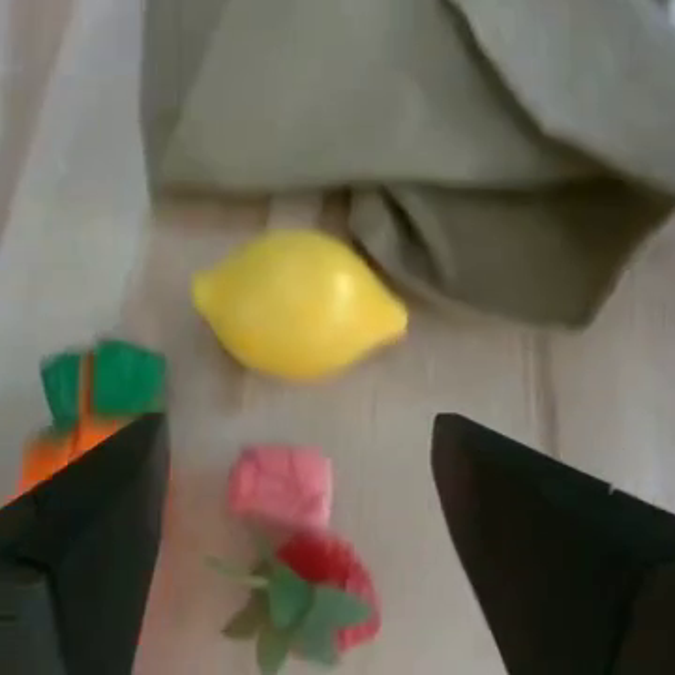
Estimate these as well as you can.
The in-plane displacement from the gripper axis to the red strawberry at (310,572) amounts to 0.002 metres to the right and 0.052 metres down.
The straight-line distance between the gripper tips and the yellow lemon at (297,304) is 0.060 metres.
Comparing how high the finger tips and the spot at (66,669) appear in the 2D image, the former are higher.
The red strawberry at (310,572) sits 0.057 metres from the gripper's fingertips.
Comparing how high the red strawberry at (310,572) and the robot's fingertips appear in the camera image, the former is lower.
